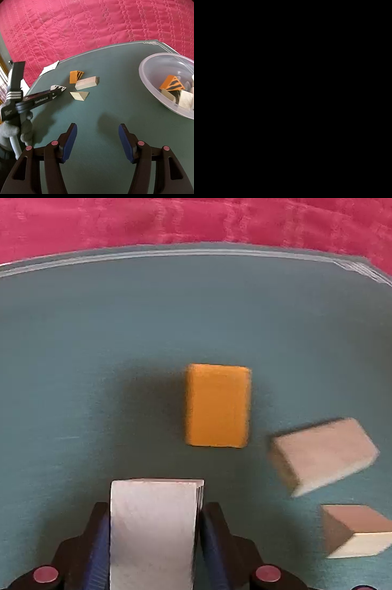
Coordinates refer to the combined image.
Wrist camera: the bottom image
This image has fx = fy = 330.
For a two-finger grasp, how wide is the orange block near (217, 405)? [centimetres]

3.4

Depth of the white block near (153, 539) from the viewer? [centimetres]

10.9

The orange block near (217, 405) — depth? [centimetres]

16.6

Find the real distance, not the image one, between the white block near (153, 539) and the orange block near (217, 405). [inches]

3.2

